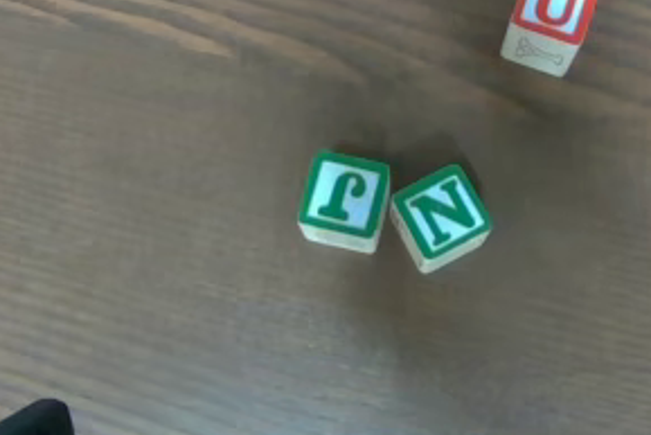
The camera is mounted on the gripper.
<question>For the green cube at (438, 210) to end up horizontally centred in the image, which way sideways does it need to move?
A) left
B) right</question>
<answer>A</answer>
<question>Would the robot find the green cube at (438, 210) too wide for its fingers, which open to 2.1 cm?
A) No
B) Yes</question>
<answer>B</answer>
